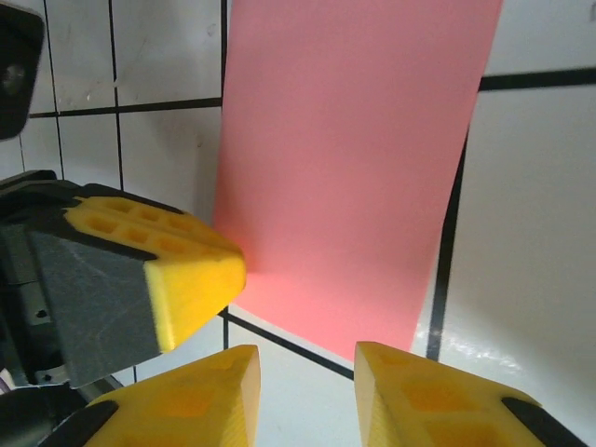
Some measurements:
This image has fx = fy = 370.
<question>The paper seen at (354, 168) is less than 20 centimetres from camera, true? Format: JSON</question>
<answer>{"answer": true}</answer>
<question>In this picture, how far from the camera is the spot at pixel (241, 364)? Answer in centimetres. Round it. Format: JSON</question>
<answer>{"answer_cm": 8}</answer>
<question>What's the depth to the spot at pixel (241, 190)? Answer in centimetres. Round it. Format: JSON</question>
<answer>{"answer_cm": 16}</answer>
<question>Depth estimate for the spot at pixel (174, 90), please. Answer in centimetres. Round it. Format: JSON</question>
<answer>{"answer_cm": 18}</answer>
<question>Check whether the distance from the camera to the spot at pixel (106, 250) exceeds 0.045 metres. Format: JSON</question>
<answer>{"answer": true}</answer>
